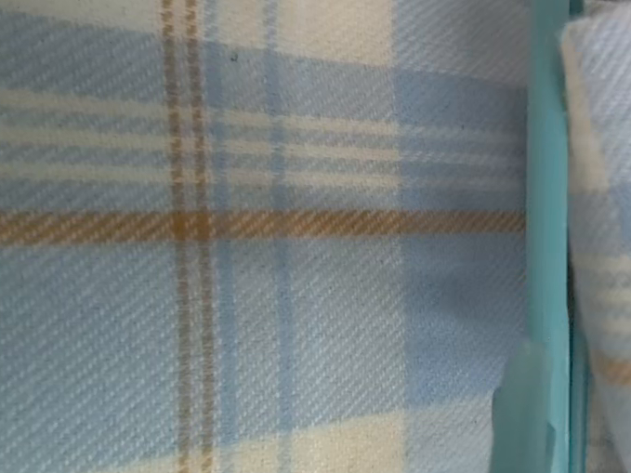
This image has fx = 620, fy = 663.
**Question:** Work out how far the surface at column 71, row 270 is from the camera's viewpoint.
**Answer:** 17.1 cm

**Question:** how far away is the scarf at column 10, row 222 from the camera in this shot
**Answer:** 16.6 cm

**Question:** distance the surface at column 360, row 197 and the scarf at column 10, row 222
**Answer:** 8.4 cm

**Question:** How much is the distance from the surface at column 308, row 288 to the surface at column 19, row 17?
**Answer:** 9.1 cm

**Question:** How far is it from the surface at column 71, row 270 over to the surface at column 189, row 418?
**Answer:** 4.6 cm

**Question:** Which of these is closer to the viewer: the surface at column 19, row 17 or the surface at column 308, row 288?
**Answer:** the surface at column 19, row 17

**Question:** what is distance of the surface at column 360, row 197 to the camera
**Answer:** 19.5 cm

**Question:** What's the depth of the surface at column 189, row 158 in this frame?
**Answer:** 18.0 cm

